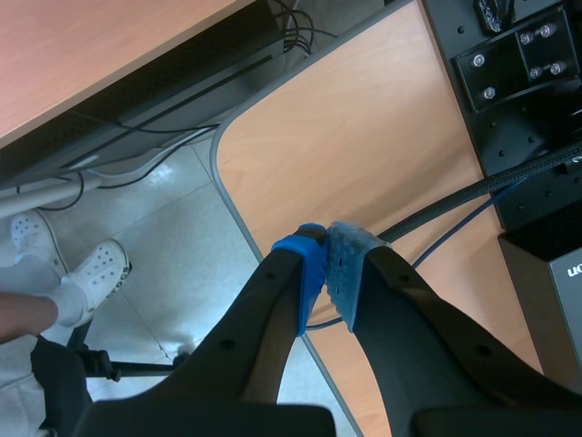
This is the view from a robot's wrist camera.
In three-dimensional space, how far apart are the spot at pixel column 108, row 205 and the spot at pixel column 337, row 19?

~83.8 cm

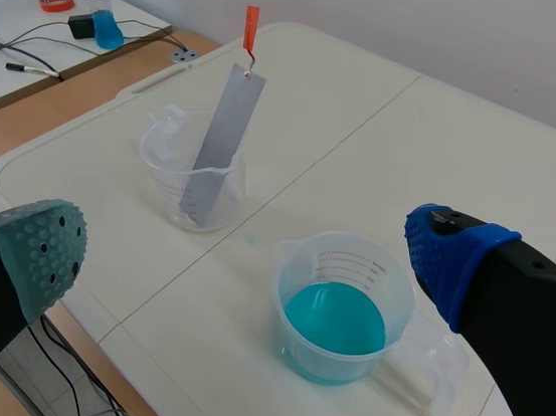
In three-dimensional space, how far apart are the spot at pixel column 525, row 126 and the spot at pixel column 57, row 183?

~57.5 cm

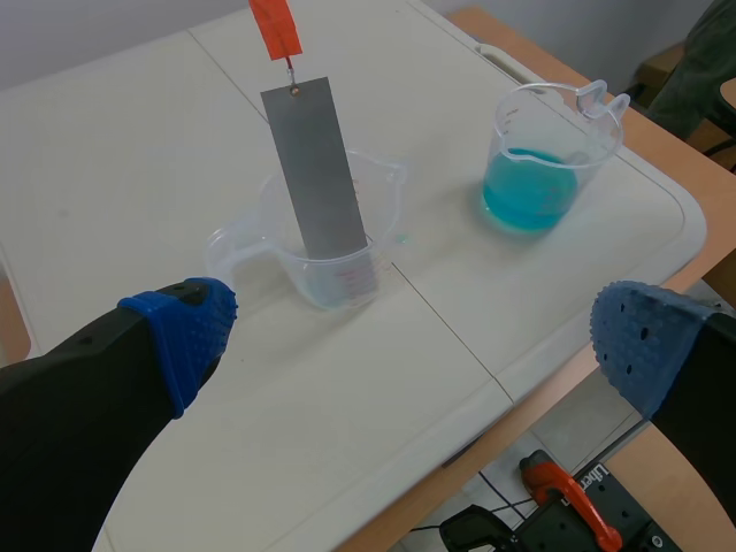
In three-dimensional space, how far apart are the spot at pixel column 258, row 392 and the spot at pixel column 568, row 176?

~27.1 cm

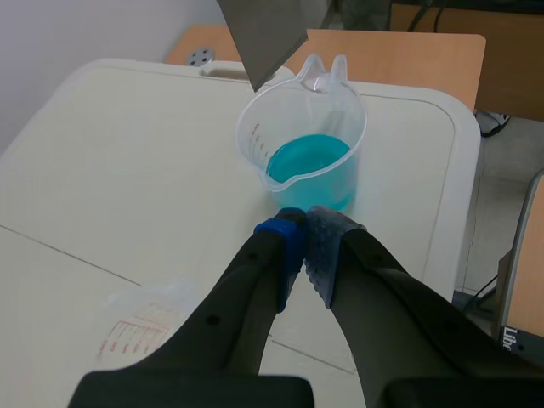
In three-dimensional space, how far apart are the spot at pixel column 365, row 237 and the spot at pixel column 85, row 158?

~40.5 cm

